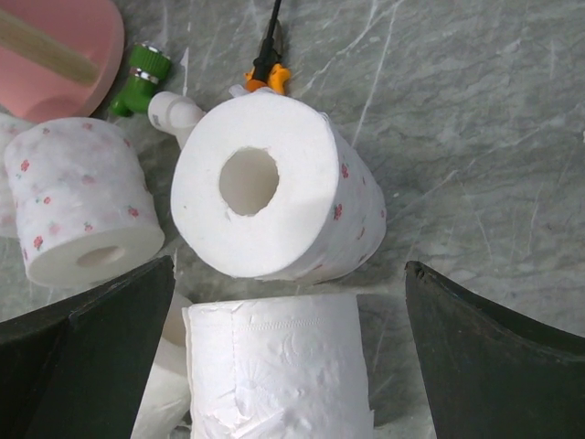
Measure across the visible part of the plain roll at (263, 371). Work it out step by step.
Actual span ~ 10.7 cm
Endpoints: (189, 377), (365, 365)
Span in pixels = sqrt((365 - 189)**2 + (377 - 365)**2) = 176 px
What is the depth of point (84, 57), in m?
0.418
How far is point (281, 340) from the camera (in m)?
0.215
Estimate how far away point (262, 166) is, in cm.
23.4
